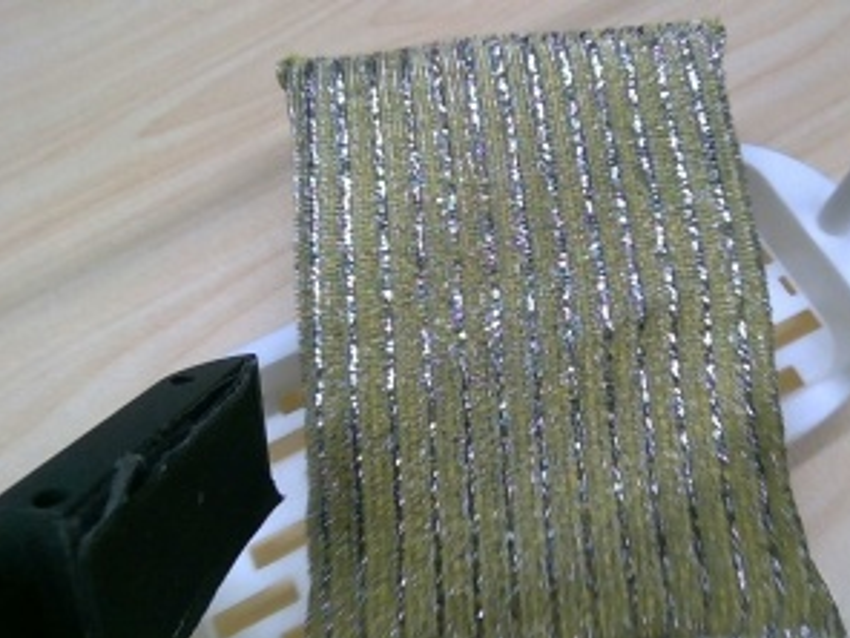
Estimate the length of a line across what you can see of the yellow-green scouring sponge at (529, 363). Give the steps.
Physical size ~ 8.3 cm
Edge pixels: (304, 379), (771, 347)
Size in the image = sqrt((771 - 304)**2 + (379 - 347)**2) = 468 px
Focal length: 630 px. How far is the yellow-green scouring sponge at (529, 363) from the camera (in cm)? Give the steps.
Distance = focal length * physical size / size in the image = 630 * 8.3 / 468 = 11.2 cm
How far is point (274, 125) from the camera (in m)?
0.173
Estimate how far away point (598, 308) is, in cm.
11.3
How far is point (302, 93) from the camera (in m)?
0.127
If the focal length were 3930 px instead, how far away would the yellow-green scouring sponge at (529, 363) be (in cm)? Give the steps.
Distance = focal length * physical size / size in the image = 3930 * 8.3 / 468 = 69.7 cm
